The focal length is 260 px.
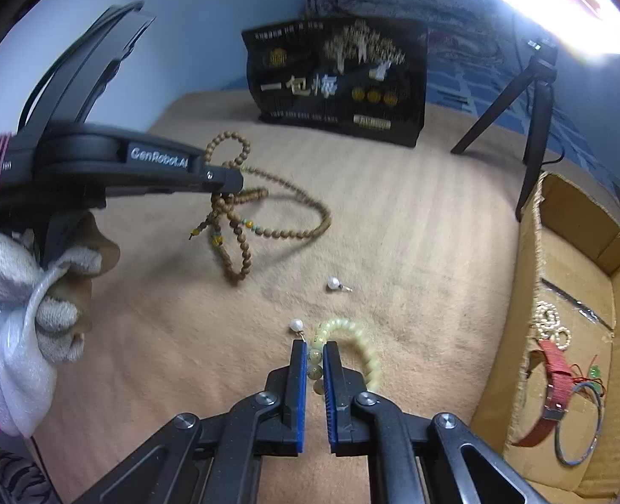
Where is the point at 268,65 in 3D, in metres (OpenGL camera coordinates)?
(-0.056, 0.257, -0.288)

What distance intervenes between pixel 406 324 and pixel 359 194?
13.2cm

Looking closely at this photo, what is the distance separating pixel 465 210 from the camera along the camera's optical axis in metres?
0.222

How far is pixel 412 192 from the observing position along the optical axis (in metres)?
0.241

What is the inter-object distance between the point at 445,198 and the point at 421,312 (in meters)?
0.128

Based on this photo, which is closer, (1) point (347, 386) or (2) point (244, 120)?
(1) point (347, 386)

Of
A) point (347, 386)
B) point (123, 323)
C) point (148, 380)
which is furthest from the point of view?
point (123, 323)

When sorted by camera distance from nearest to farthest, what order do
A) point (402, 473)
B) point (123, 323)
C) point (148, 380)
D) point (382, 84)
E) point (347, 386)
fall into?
point (402, 473)
point (347, 386)
point (148, 380)
point (123, 323)
point (382, 84)

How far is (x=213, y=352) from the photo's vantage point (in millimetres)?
173

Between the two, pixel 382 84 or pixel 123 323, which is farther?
pixel 382 84

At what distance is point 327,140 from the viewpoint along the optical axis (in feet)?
1.011

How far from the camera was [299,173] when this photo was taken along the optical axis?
27.4cm

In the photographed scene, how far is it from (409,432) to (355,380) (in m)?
0.031

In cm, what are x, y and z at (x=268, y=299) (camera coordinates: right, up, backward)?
(-3.1, -3.6, -19.3)

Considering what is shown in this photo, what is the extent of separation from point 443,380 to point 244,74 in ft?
2.762

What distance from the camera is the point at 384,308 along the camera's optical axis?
0.177 metres

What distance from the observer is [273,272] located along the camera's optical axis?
0.675 feet

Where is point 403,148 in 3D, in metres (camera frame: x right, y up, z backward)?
(0.111, 0.127, -0.286)

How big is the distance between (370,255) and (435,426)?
15.7cm

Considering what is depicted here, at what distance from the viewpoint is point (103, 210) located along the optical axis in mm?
308

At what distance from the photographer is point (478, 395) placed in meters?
0.129

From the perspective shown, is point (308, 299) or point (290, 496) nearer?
point (290, 496)

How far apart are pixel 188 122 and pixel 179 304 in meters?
0.378
